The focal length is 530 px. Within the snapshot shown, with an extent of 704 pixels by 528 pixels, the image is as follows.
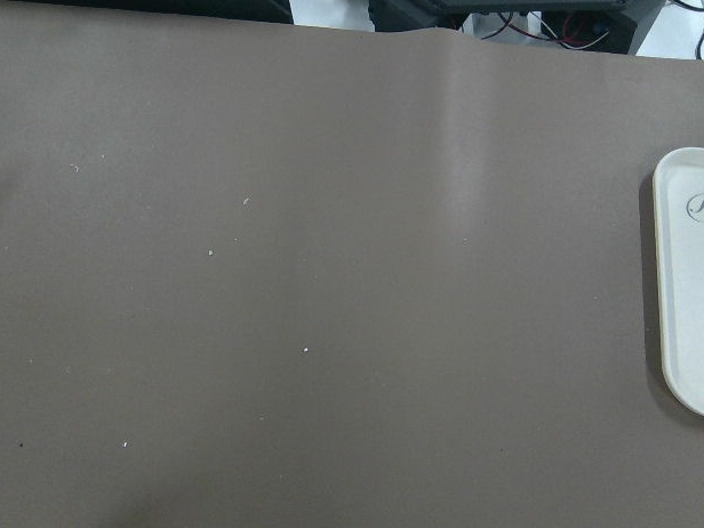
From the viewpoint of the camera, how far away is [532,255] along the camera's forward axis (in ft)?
1.400

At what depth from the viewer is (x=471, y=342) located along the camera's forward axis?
40.4 centimetres

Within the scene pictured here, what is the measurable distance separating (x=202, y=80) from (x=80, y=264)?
0.681 feet

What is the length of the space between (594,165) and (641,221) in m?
0.061

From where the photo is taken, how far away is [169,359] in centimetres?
41.4

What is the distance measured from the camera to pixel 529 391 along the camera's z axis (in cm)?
38.8

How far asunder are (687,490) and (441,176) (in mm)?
293

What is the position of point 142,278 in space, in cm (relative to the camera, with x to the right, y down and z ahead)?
(-17.4, 1.2, 44.1)

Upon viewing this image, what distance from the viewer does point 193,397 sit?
402 millimetres

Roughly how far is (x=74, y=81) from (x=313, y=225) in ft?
0.957

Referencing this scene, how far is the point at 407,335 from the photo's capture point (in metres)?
0.409

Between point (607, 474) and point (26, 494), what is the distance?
0.413 m

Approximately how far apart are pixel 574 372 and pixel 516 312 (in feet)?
0.195

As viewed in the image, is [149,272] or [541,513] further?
[149,272]

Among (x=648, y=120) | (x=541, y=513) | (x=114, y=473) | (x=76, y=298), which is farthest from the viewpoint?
(x=648, y=120)

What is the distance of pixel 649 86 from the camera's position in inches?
18.88

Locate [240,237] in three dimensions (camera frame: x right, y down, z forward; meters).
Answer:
(-0.094, -0.023, 0.450)

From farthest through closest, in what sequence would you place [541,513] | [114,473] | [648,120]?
[648,120] → [114,473] → [541,513]

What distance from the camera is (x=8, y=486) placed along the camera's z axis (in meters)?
0.386

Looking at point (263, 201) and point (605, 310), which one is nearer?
point (605, 310)

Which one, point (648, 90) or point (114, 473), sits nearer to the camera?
point (114, 473)

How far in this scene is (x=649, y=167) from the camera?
449mm

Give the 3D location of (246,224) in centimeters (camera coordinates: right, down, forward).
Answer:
(-9.0, -3.4, 45.4)
